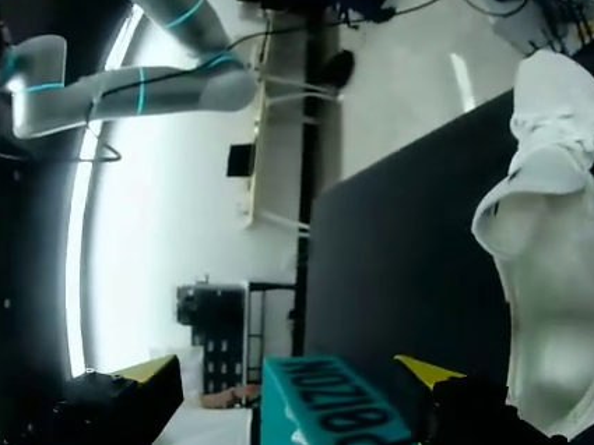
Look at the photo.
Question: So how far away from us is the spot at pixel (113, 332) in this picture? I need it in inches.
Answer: 101.4 in.

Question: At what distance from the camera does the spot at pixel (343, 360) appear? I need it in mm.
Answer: 551 mm.

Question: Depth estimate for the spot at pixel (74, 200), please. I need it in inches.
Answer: 88.2 in.

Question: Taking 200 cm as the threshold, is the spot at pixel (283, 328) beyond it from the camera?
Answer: Yes.

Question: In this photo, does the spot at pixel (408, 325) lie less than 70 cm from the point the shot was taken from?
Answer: Yes.

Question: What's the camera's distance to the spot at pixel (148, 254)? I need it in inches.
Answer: 109.1 in.

